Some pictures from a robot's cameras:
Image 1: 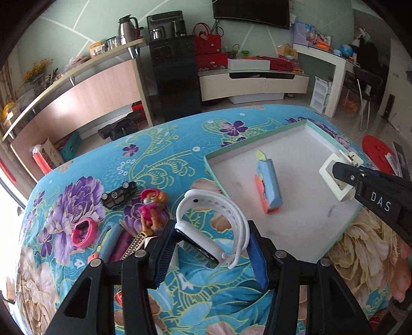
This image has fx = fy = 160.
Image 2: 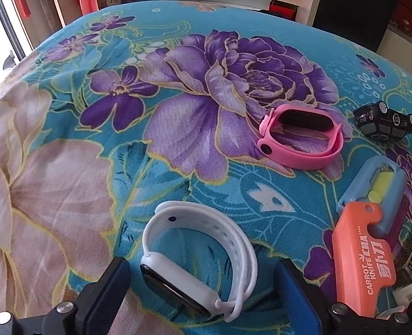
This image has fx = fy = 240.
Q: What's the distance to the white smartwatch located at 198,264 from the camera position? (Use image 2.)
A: roughly 11.3 centimeters
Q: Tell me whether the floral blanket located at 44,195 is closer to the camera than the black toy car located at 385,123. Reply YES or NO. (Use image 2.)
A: YES
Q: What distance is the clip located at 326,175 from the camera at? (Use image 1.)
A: roughly 14.6 centimeters
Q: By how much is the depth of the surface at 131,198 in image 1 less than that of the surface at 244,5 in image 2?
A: 97.7 centimeters
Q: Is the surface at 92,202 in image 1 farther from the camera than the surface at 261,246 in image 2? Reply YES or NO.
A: YES
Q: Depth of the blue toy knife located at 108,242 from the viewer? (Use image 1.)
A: roughly 18.3 centimeters
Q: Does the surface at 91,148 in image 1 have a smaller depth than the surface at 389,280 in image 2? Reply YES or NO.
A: NO
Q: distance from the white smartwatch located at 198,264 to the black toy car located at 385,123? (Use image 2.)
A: roughly 18.4 centimeters
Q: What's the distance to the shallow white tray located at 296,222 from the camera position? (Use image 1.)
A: roughly 20.2 centimeters
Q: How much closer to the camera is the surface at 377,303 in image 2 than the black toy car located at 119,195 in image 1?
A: 13.3 centimeters
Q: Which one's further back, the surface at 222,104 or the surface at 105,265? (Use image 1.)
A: the surface at 222,104
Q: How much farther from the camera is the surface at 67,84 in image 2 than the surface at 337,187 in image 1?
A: 4.7 centimeters
